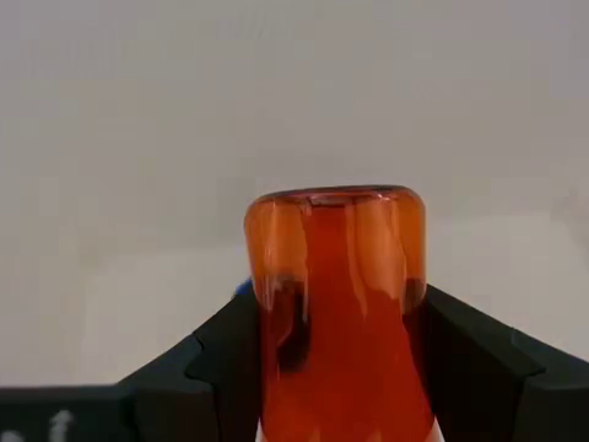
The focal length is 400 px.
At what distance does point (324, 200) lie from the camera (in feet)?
0.28

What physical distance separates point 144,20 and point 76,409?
337mm

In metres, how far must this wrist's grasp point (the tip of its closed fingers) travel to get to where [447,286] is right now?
0.13

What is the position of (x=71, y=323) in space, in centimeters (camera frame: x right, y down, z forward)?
(-12.6, 5.8, 22.4)

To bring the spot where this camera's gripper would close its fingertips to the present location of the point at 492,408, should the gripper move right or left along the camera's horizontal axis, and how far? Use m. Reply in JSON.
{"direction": "right", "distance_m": 0.022}

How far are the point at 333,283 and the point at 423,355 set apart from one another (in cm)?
2.8

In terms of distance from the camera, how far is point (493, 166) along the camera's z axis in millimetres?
248

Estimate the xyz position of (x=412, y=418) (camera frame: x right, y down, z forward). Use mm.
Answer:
(25, 42, 84)

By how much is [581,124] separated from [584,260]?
10.0 cm

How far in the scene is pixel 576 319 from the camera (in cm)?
20.7

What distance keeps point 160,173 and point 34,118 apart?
0.11 meters

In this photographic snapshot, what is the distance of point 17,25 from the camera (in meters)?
0.31

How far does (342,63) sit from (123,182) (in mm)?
174

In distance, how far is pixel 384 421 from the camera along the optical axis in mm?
82

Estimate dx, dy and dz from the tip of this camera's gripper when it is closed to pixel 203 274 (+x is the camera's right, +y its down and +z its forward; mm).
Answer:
(-64, 11, 121)

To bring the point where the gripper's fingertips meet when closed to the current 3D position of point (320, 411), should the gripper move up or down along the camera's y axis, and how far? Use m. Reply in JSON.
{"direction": "down", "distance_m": 0.020}

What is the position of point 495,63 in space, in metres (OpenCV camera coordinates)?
(0.146, -0.115, 0.287)

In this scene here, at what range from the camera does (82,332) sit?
22.1 cm

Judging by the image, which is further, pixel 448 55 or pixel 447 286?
pixel 448 55

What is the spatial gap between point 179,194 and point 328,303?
0.19m

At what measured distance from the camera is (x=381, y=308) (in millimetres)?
84

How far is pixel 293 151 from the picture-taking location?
262 millimetres

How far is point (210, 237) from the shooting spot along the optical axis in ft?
0.78

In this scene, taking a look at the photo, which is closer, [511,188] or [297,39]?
[511,188]

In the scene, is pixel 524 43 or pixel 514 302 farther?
pixel 524 43
